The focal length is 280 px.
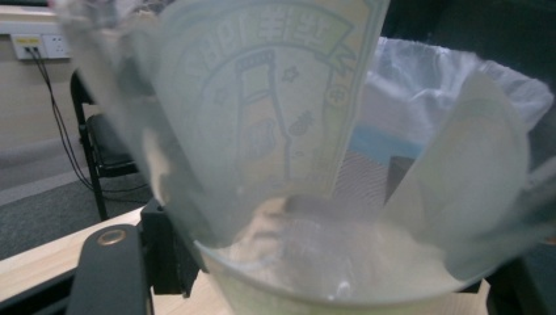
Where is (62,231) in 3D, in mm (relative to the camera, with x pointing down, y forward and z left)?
(301, 1133, 864)

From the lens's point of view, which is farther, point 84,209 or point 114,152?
point 84,209

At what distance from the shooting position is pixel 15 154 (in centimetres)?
147.7

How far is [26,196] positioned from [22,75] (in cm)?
54.5

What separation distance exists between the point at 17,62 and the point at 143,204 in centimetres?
71.5

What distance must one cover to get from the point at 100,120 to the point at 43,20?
16.01 inches

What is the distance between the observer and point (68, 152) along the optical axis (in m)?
1.232

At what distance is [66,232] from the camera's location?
1.131m

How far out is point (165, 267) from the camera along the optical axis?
0.225 ft

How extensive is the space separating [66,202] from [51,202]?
0.057 m

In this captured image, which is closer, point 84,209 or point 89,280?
point 89,280

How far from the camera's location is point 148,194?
137.0 centimetres

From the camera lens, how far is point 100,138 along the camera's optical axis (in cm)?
97.8

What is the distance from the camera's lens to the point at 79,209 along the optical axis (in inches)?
49.00

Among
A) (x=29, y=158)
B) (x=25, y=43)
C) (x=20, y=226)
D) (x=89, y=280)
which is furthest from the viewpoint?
(x=29, y=158)

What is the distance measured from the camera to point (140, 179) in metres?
1.453

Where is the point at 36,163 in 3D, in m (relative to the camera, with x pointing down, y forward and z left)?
(0.033, 1.448, 1.239)
